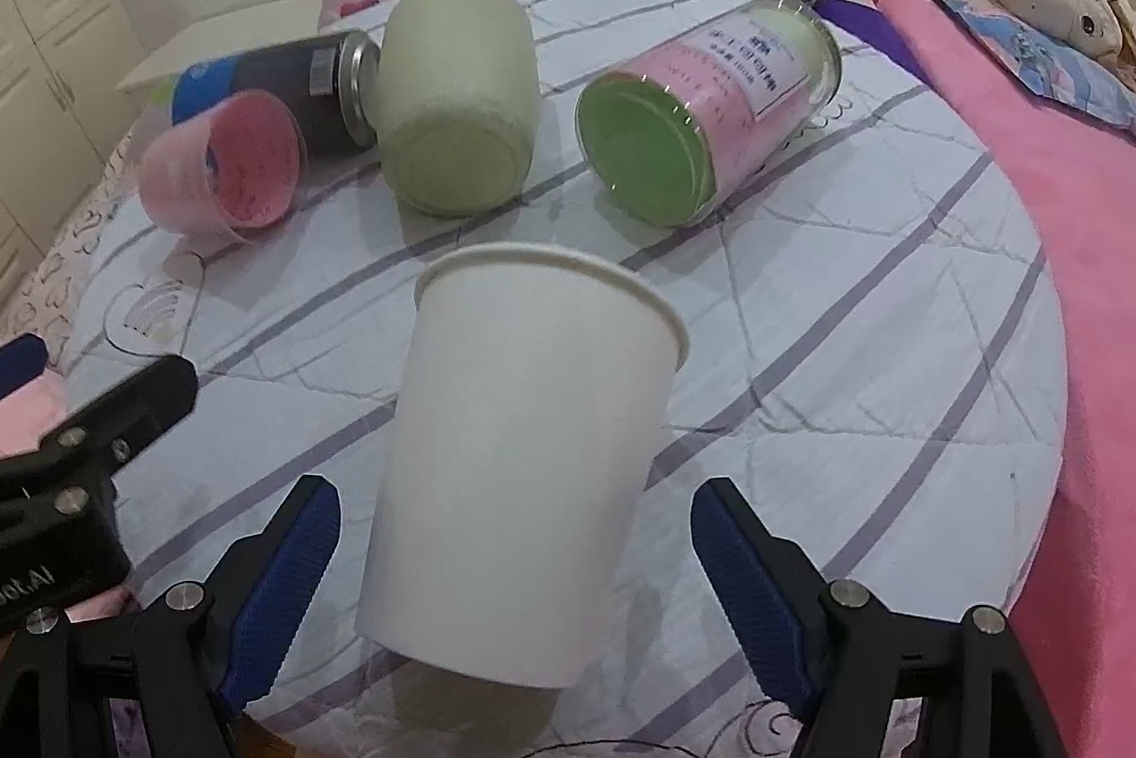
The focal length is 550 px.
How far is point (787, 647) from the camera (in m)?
0.066
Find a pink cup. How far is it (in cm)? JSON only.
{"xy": [223, 173], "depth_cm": 19.8}
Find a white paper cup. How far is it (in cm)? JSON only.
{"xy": [545, 357], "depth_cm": 10.9}
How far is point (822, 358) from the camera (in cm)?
16.6
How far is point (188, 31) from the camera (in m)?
1.289
